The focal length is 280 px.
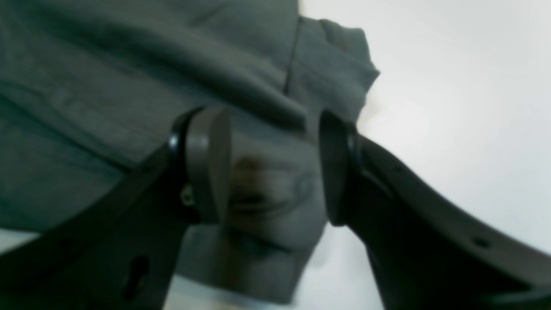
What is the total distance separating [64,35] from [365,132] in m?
0.181

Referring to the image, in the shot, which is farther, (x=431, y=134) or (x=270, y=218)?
(x=431, y=134)

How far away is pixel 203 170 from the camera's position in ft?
0.264

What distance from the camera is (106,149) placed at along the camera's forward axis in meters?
0.124

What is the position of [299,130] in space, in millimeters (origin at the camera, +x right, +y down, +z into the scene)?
(13, -14, 157)

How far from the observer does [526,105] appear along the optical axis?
0.271 metres

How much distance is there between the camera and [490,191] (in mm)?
227

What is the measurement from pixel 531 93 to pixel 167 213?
0.359 meters

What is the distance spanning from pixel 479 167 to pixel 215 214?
0.230 meters

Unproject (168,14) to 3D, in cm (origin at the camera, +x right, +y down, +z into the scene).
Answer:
(-5.8, -7.6, 14.4)

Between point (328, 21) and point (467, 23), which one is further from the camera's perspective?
point (467, 23)

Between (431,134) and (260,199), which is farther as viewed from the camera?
(431,134)

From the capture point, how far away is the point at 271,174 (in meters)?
0.147

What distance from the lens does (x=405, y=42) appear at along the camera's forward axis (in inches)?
8.83

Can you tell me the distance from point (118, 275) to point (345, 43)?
162 mm

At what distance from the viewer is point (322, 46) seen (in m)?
0.163

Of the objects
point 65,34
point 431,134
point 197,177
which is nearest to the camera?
point 197,177

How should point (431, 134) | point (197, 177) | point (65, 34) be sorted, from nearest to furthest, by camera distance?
point (197, 177)
point (65, 34)
point (431, 134)

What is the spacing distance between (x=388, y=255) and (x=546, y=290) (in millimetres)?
36

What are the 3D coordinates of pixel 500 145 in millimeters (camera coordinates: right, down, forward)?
(196, -9, 243)

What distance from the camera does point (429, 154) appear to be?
0.210m

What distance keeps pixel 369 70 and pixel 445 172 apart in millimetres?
107

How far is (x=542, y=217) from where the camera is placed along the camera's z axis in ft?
0.810
